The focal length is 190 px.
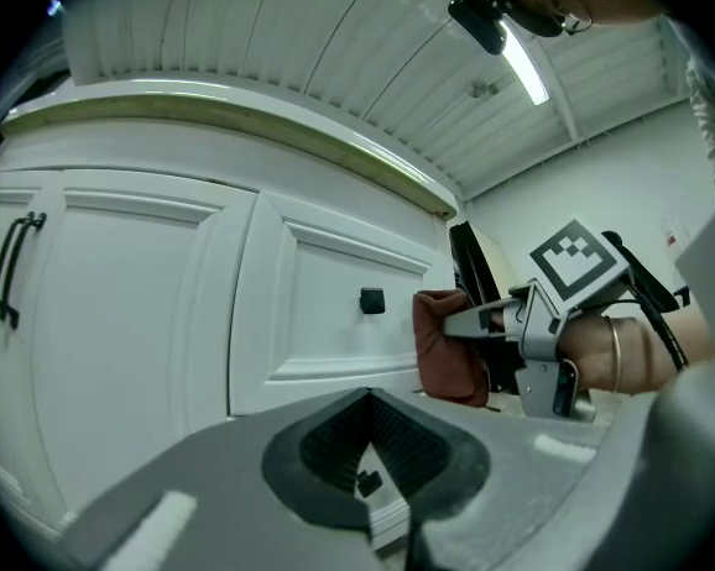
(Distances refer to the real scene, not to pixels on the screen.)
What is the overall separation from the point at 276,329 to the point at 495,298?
1888 millimetres

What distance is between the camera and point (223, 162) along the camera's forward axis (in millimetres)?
169

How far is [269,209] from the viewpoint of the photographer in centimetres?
18.1

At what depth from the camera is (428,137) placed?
192.8 centimetres

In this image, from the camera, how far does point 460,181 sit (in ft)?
8.299

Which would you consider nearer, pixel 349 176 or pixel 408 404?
pixel 408 404

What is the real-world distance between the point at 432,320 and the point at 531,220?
2.875 m

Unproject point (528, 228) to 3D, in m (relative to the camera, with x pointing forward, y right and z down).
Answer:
(1.863, 2.239, -0.790)

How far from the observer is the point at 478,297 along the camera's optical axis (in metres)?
1.636

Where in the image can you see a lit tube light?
(523, 68)

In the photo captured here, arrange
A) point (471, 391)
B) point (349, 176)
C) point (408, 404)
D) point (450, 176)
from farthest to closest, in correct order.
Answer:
point (450, 176) → point (349, 176) → point (471, 391) → point (408, 404)

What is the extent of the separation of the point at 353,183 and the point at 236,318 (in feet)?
0.768

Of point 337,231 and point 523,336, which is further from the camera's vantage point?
point 337,231

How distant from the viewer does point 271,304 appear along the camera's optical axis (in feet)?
0.543

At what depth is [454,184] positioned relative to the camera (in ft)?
8.436

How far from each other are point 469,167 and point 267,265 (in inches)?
125.66

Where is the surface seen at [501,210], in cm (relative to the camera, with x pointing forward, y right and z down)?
(219.7, 208.0, -111.9)

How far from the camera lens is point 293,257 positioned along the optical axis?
18.8cm
